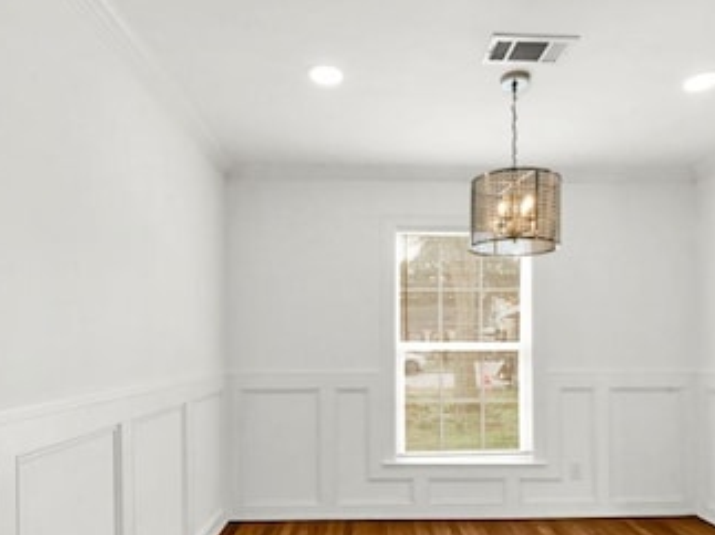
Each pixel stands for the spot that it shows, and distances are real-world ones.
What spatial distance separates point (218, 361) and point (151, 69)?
1.93 m

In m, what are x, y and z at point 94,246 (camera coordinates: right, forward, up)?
(-0.93, 2.39, 0.06)

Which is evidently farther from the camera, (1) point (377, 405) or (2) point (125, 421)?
(1) point (377, 405)

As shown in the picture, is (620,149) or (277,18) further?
(620,149)

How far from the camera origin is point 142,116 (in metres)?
2.93

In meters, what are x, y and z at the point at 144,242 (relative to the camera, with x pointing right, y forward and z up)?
(-0.92, 2.91, 0.10)

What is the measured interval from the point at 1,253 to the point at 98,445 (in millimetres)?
872

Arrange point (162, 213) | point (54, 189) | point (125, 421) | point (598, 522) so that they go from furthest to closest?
point (598, 522)
point (162, 213)
point (125, 421)
point (54, 189)

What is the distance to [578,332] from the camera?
175 inches

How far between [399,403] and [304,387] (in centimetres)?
68

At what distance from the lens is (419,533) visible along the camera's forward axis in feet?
13.0

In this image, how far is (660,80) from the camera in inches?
122

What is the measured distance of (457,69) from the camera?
2.97 meters

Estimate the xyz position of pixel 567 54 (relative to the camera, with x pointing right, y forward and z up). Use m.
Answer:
(0.91, 2.83, 0.90)

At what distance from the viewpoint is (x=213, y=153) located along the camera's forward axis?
4174mm

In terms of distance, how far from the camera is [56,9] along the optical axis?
7.19ft

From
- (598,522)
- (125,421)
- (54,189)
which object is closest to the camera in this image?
(54,189)

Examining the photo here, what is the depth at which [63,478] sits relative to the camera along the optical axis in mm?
2052

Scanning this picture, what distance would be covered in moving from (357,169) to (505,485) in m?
2.42

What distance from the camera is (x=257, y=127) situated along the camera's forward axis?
3793 mm

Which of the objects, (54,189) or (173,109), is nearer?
(54,189)

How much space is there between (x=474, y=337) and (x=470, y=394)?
41 centimetres

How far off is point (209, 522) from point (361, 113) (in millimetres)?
2529
